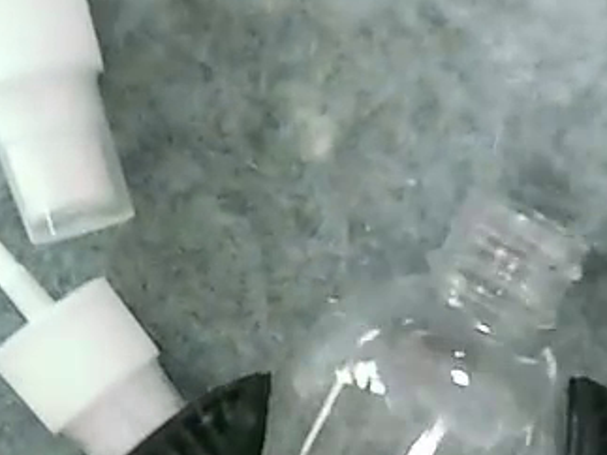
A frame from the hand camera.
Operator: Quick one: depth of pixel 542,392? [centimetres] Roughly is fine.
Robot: 15 centimetres
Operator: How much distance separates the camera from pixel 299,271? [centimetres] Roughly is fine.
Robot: 16 centimetres
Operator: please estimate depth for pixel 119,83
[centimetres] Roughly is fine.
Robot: 17 centimetres
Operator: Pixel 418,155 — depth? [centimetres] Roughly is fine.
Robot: 15 centimetres
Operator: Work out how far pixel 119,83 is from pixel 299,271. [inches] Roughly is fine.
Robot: 2 inches
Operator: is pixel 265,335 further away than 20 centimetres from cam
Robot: No
